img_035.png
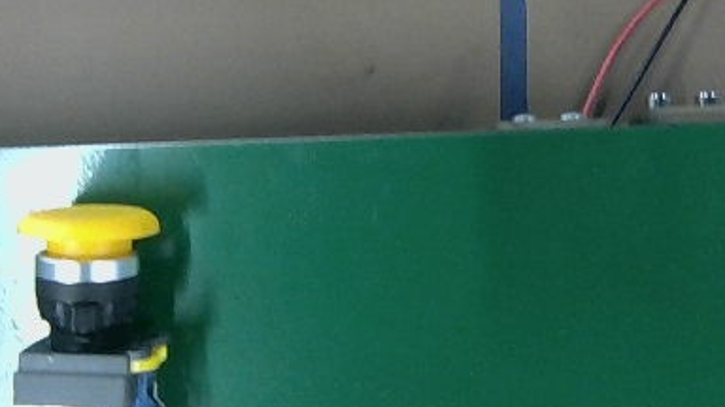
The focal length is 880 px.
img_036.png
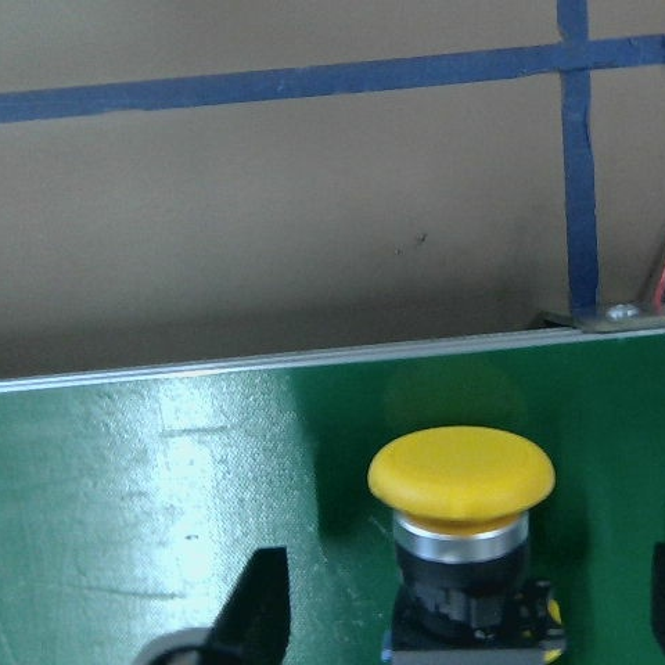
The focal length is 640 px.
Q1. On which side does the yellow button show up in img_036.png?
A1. Right

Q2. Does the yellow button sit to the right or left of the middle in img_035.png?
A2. Left

